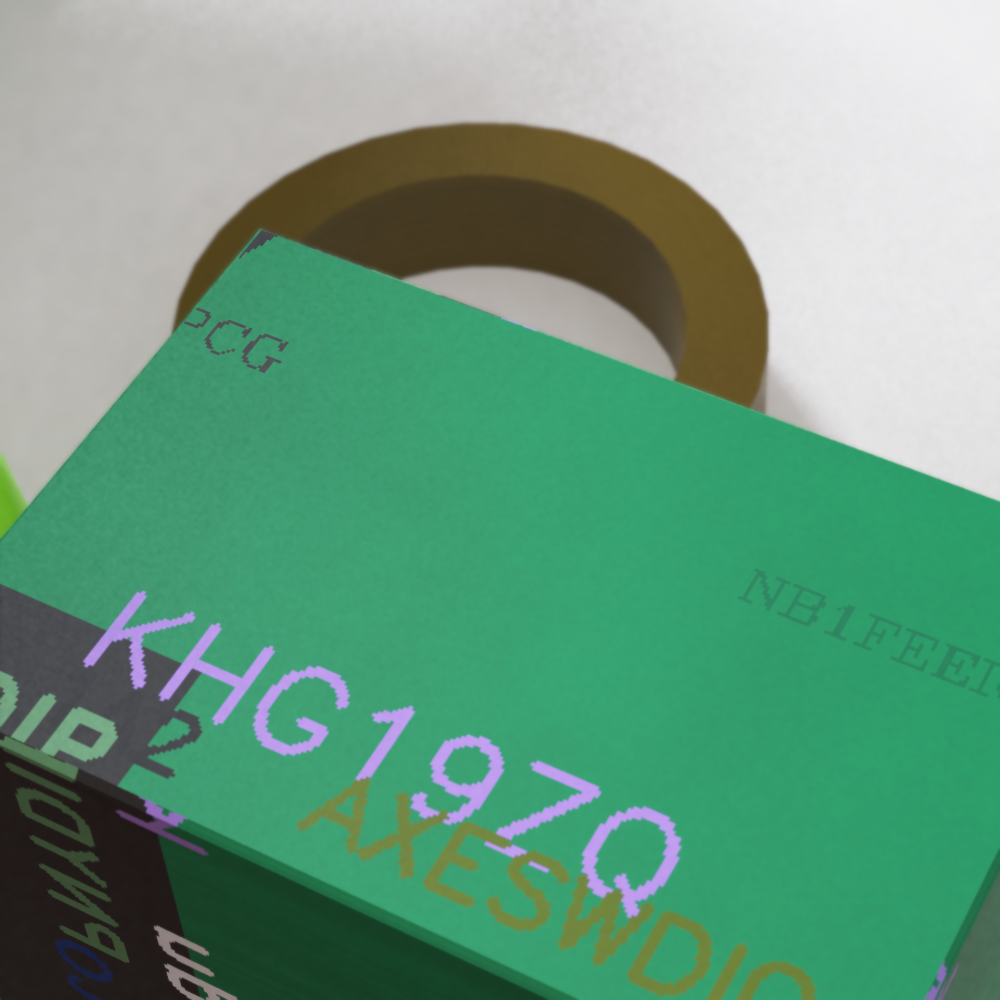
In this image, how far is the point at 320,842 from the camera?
0.764 feet

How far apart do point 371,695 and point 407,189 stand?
25.2 centimetres

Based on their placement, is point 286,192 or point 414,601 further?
point 286,192

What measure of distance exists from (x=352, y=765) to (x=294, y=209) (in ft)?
0.83

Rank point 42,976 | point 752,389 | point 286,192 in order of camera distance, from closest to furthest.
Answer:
1. point 42,976
2. point 752,389
3. point 286,192

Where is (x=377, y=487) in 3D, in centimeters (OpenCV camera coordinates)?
(-1.2, -0.1, 25.9)

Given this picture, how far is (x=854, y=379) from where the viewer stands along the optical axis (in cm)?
47.9

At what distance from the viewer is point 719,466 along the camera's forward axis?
259mm

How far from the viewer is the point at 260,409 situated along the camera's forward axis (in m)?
0.27

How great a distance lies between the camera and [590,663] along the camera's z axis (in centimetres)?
24.4

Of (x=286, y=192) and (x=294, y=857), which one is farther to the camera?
(x=286, y=192)

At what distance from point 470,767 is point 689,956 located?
2.7 cm

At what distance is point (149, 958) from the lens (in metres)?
0.26

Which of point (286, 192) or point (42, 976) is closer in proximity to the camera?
point (42, 976)

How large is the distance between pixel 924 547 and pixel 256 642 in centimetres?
6.4

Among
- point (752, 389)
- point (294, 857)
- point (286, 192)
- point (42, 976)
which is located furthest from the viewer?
point (286, 192)

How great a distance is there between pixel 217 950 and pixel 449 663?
36 mm

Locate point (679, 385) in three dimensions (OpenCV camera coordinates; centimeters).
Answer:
(1.8, -1.2, 26.6)

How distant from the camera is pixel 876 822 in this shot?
232 mm

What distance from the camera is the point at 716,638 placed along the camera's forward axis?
0.805 ft

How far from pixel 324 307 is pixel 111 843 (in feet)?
0.20

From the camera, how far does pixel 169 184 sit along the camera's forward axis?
1.703 feet

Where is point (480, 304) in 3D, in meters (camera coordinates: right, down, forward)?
(-0.004, -0.037, 0.495)
